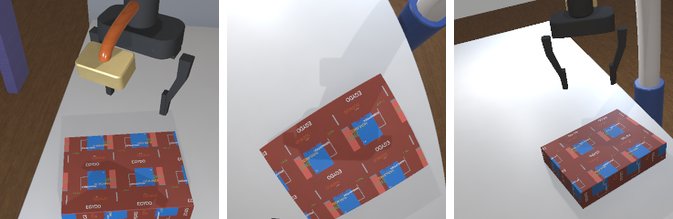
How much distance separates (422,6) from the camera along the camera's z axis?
297 millimetres

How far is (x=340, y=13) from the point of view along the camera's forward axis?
0.337m

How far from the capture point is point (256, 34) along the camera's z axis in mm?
338

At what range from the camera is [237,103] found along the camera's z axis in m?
0.336

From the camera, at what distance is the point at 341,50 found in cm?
33.5

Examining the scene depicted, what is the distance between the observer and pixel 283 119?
0.334 meters

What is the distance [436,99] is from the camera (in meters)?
1.174

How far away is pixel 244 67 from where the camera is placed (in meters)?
0.337

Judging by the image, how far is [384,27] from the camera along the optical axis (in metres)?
0.336
